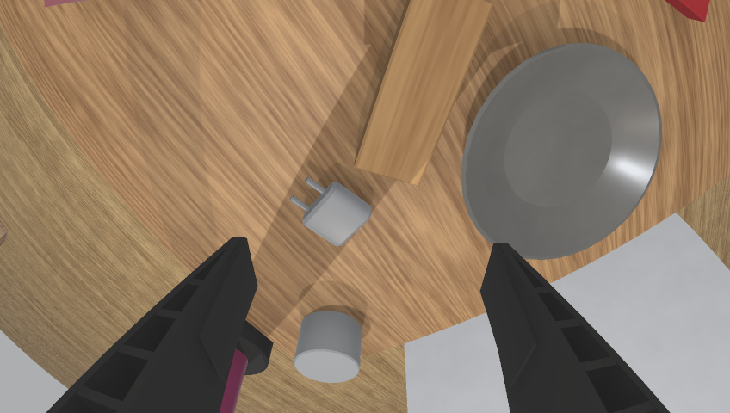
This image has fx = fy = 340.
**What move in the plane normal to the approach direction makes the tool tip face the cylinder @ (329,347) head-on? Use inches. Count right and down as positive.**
[-1.4, 7.3]

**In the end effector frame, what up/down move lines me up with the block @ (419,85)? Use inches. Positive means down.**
-0.9

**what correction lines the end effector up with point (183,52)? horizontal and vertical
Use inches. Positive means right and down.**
[-4.9, -1.9]

